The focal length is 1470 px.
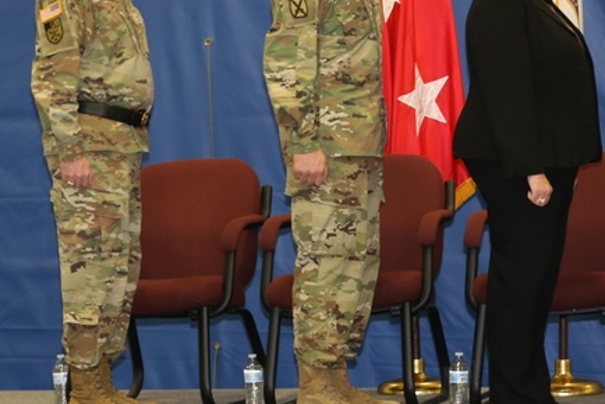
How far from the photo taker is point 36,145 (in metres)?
6.13

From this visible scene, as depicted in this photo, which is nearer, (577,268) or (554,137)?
(554,137)

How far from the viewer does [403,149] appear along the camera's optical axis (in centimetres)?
569

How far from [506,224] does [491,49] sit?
0.53 m

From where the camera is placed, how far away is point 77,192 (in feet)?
15.2

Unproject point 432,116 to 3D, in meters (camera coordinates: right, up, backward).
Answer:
(0.50, 0.33, -5.69)

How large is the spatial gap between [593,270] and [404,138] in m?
0.91

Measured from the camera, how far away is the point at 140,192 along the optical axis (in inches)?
195

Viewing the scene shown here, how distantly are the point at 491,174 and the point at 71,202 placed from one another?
1.31 metres

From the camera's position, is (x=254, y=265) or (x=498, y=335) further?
(x=254, y=265)

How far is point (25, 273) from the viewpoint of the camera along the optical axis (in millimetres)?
6132

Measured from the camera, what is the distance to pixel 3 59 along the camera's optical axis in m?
6.15

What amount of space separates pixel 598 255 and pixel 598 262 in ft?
0.08

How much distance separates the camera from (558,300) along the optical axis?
4.88 meters

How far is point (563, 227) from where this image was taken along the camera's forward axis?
442 cm

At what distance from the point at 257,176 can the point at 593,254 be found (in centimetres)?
134

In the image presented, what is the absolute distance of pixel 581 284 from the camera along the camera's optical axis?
16.2ft

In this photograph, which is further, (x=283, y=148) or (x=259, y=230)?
(x=259, y=230)

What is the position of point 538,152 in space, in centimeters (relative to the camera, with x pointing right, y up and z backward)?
(68, 14, -425)

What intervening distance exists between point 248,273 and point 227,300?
0.69 feet

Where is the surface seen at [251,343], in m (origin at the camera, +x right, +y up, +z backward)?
(-0.18, -0.51, -5.38)
